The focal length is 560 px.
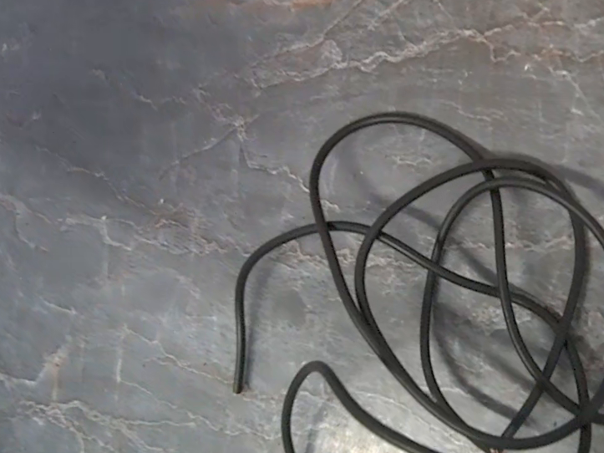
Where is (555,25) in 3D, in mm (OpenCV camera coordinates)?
(82, -63, 177)

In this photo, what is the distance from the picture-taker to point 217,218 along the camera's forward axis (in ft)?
0.831

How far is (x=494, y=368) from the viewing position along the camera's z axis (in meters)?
0.171

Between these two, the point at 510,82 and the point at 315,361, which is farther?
the point at 315,361

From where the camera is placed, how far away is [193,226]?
261mm

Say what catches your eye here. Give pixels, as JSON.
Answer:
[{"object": "loose black cable", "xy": [471, 331]}]

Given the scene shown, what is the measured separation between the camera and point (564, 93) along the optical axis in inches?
6.76

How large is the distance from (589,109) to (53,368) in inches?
10.05

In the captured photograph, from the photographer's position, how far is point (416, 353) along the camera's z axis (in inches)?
7.48

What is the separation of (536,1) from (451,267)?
0.289 feet

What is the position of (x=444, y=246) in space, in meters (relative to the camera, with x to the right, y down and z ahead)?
(0.048, 0.006, 0.189)

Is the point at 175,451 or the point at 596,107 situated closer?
the point at 596,107

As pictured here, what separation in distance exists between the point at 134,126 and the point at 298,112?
87 mm

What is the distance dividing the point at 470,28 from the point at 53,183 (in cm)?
21.0

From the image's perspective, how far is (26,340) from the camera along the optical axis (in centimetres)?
31.3

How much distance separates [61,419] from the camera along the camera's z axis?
0.957ft

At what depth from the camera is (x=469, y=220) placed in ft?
0.608
